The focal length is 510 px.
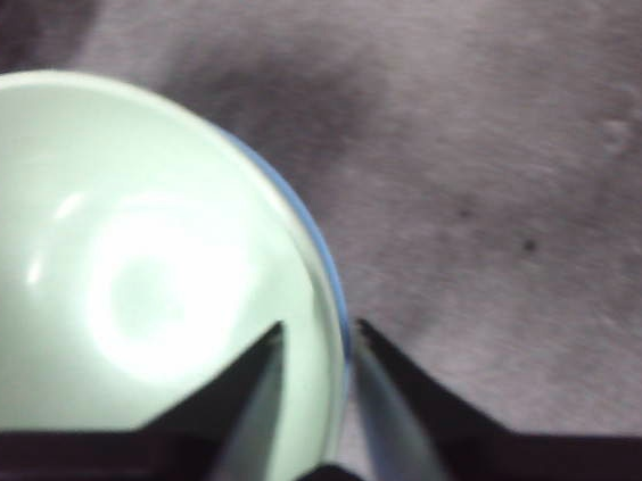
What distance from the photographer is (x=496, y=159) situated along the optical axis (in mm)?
175

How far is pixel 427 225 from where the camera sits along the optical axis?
7.08 inches

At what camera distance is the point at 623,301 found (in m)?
0.172

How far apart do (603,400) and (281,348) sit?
12.3cm

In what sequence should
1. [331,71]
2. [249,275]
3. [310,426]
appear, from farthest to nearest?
[331,71] → [249,275] → [310,426]

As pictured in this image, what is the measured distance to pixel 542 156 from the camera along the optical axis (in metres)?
0.173

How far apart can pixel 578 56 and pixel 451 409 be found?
0.448ft

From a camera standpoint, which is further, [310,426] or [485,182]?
[485,182]

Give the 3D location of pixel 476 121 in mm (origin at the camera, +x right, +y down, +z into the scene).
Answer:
(53, -41, 175)

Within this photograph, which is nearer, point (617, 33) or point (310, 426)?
point (310, 426)

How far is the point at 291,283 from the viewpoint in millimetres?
150

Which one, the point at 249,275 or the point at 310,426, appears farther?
the point at 249,275

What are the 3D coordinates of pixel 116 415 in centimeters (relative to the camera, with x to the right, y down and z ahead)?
(-6.5, 5.6, 16.5)

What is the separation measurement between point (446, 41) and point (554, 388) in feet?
0.408

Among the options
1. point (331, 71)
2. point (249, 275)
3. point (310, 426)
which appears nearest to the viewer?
point (310, 426)

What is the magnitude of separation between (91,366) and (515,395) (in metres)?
0.142

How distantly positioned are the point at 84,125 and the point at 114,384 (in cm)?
8.3

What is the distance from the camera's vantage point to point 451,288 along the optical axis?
18.0 centimetres

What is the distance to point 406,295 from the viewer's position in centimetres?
18.2

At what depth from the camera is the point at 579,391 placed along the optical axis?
0.176 metres

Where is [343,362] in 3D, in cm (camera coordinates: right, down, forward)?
(0.5, 2.8, 11.7)

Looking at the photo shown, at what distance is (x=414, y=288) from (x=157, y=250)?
88 mm

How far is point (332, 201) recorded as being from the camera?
18.4 cm
